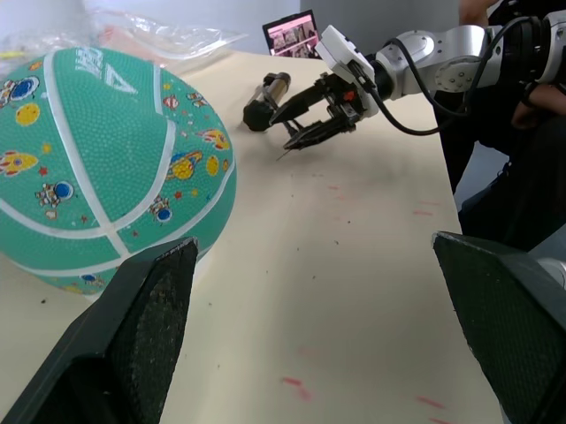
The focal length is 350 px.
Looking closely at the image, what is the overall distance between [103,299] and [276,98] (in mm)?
439

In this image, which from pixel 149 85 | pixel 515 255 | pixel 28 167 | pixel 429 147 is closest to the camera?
pixel 515 255

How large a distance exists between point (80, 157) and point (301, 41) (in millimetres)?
1000

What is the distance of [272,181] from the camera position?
391 mm

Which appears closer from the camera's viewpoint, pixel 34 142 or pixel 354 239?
pixel 34 142

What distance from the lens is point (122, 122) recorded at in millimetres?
181

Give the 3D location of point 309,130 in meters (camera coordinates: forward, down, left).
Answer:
(0.385, -0.090, -0.029)

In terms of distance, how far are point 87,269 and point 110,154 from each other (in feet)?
0.201

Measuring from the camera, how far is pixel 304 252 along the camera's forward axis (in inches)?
12.25

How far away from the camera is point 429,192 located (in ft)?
1.295

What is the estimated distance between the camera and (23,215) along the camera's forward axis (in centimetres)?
16.1

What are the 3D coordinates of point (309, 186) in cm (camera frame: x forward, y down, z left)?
(38.7, -2.8, -3.0)

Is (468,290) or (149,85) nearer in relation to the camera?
(468,290)

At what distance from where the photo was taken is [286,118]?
395 millimetres

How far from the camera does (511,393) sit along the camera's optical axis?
6.7cm

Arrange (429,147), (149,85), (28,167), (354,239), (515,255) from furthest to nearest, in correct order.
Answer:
(429,147) > (354,239) > (149,85) > (28,167) > (515,255)

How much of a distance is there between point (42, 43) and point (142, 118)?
0.660 meters

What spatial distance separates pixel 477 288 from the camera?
80mm

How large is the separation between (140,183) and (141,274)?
123 mm

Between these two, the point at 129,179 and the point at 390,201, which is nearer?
the point at 129,179

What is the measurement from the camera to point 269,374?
22.7cm

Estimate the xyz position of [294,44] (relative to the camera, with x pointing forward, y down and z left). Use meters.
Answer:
(1.014, -0.491, -0.036)

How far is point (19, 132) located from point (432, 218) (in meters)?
0.346
